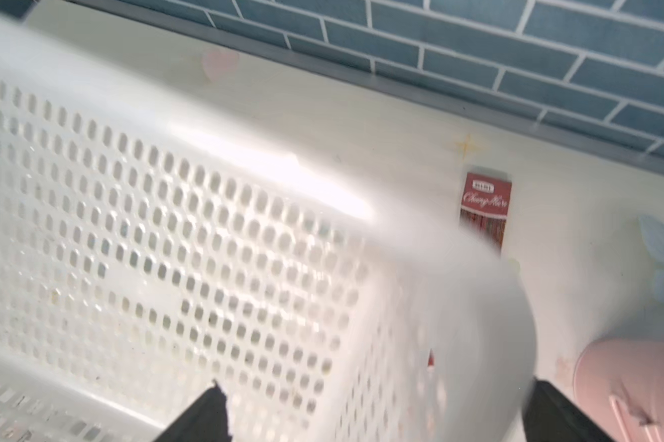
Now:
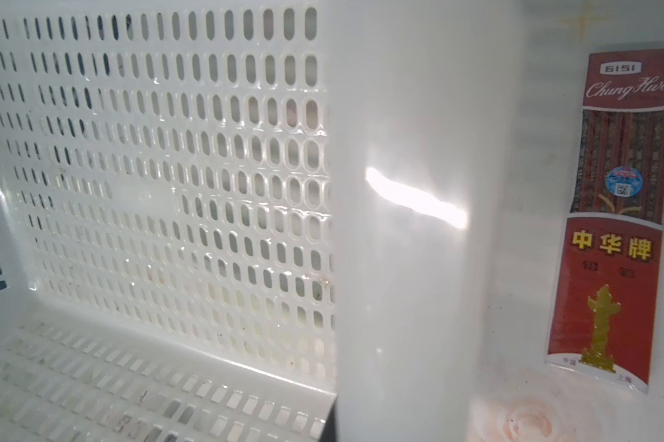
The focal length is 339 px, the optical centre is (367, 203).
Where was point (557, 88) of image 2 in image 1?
[447, 187]
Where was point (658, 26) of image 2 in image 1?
[504, 162]
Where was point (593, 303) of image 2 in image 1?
hidden
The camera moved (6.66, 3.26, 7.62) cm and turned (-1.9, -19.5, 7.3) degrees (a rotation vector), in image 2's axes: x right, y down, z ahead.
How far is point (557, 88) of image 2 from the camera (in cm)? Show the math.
In image 1: (447, 187)
Lens distortion: small, but non-square pixels can throw off triangulation
Depth ≈ 25.1 cm
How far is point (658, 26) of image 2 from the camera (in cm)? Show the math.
In image 1: (504, 162)
Lens distortion: small, but non-square pixels can throw off triangulation
Depth ≈ 23.5 cm
